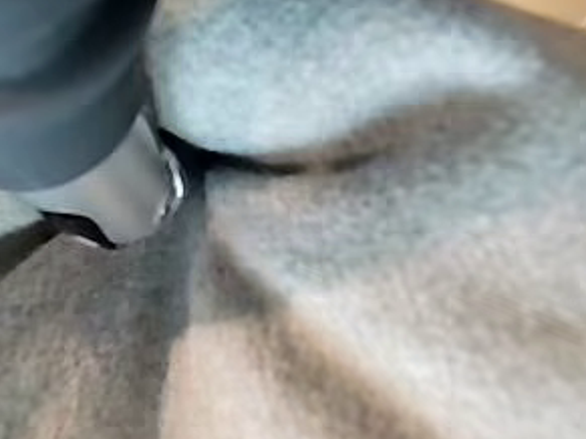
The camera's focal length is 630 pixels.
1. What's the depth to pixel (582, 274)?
9.3 centimetres.
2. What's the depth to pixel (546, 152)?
9.2 centimetres.
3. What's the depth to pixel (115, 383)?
9.1 centimetres.
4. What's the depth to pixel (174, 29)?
8.0 centimetres.
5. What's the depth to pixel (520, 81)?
8.8 centimetres.
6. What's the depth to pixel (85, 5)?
5.9 centimetres.
